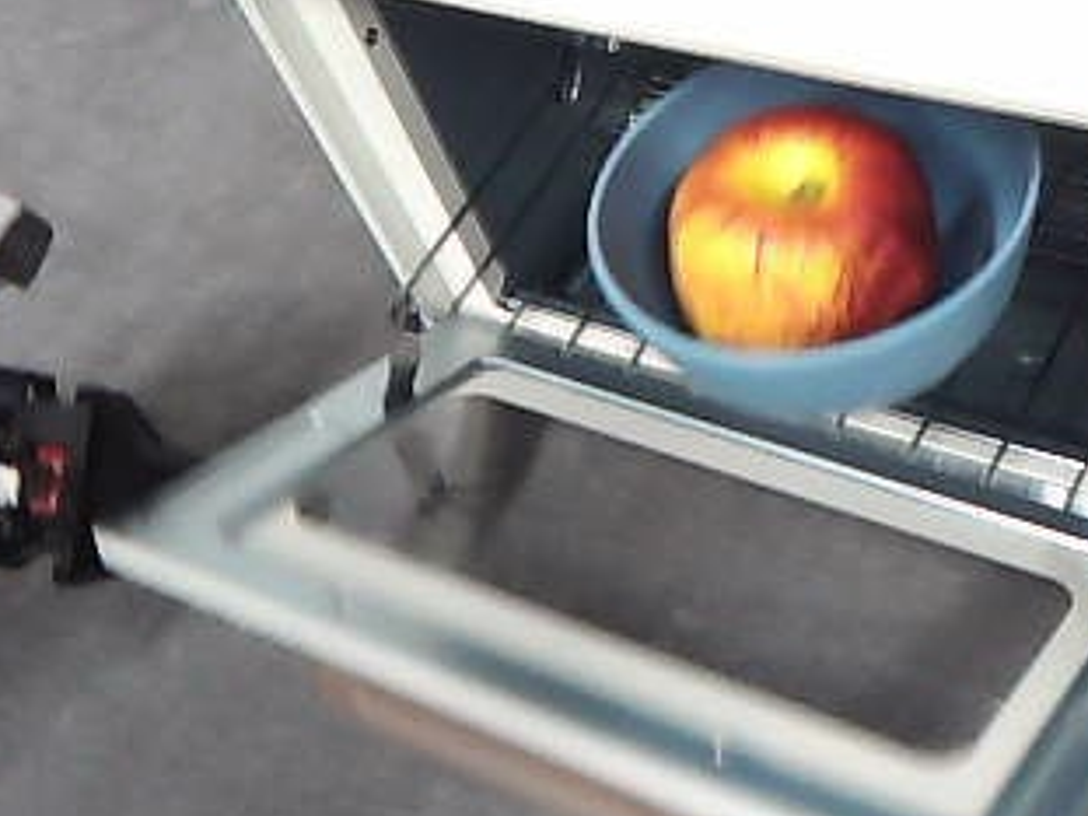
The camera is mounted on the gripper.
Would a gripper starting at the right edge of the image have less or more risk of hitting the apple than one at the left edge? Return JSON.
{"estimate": "more"}
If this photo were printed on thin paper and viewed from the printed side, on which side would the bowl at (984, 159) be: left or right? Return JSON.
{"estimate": "right"}
